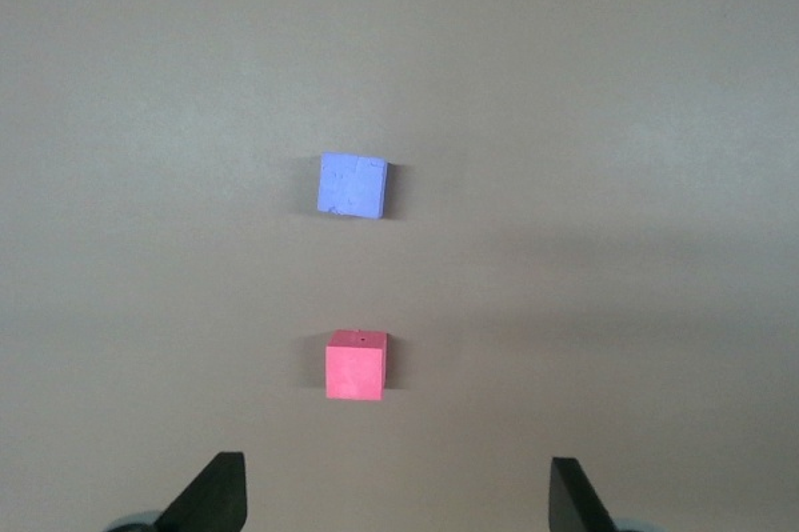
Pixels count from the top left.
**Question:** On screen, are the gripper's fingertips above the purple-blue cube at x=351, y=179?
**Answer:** no

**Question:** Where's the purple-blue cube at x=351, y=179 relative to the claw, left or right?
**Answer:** left

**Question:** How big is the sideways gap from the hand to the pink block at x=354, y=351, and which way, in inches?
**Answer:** 3 inches left

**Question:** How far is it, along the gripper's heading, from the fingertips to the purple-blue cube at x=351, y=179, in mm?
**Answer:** 359 millimeters

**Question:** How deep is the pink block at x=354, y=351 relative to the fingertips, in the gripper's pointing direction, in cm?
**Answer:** 38 centimeters

